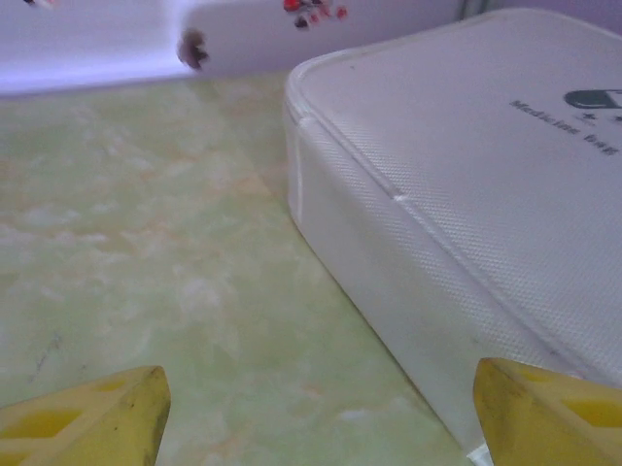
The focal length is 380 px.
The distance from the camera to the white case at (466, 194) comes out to 14.5 cm.
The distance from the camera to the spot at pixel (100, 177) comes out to 29.9 cm.
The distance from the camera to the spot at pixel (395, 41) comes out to 24.0 cm.
